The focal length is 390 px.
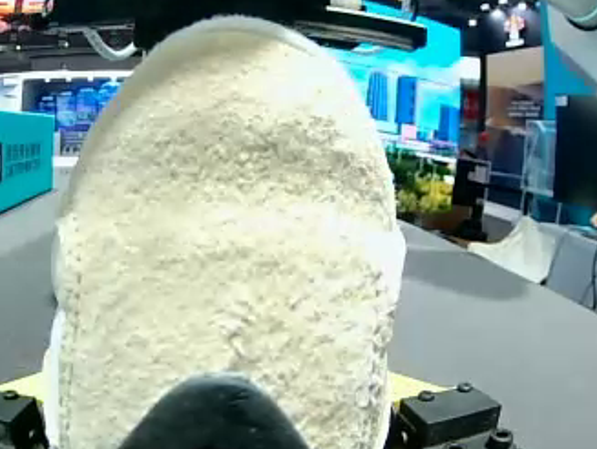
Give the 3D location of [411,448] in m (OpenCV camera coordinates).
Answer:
(0.028, 0.050, 0.074)

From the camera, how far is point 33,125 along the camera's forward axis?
48.7 cm

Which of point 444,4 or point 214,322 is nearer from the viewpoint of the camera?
point 214,322

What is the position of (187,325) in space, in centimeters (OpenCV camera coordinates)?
(-1.8, 1.7, 5.9)

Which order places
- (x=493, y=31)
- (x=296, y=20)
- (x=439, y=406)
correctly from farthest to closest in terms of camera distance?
(x=493, y=31), (x=296, y=20), (x=439, y=406)

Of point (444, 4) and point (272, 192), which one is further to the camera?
point (444, 4)

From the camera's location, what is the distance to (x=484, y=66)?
4820mm

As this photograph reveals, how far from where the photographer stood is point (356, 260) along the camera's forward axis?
69 millimetres

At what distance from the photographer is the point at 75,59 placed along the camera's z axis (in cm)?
443.6

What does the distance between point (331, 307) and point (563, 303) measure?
34.7 cm

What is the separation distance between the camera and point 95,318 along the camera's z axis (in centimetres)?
5.9

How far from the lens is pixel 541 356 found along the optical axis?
205 millimetres

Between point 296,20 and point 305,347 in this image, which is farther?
point 296,20

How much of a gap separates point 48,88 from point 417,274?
5.717 m

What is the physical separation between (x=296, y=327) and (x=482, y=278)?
35.3cm

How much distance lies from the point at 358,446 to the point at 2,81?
6003mm

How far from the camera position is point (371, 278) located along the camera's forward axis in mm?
69

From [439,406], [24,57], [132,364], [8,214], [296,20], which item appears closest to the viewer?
[132,364]

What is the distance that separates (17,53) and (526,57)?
7.003 metres

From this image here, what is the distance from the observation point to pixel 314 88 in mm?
72

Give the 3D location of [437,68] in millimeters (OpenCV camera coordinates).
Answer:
(1129, -1210, 2738)

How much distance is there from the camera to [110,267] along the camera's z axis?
0.198ft

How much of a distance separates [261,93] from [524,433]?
0.176 meters
